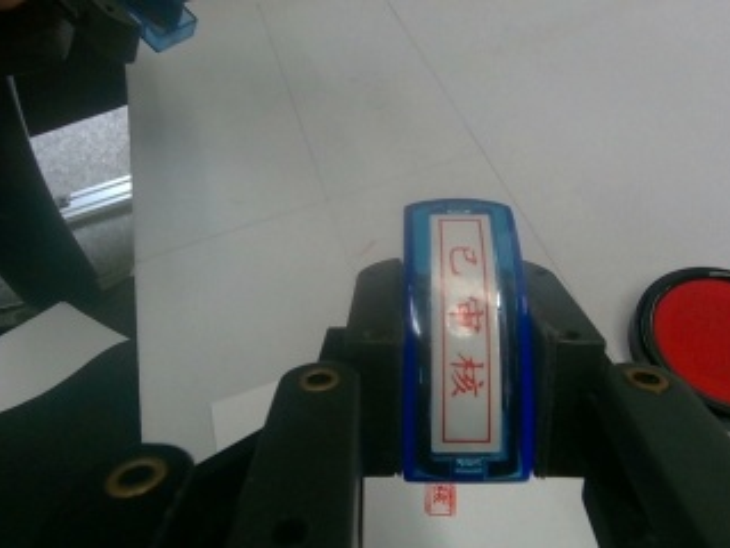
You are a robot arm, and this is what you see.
For pixel <395, 67> and pixel <653, 320>, how much farther from the camera is the first?
about 13.5 centimetres
Looking at this photo, is pixel <293, 332> or pixel <498, 62> farther from where the picture was taken?
pixel <498, 62>
What is the distance between the camera and pixel <94, 307>?
about 35.0 centimetres
Give me the depth of pixel <569, 183>.
about 25.6 centimetres
Tell me how far into the scene pixel <131, 405> sits, measured from the camera.
about 26.0 centimetres
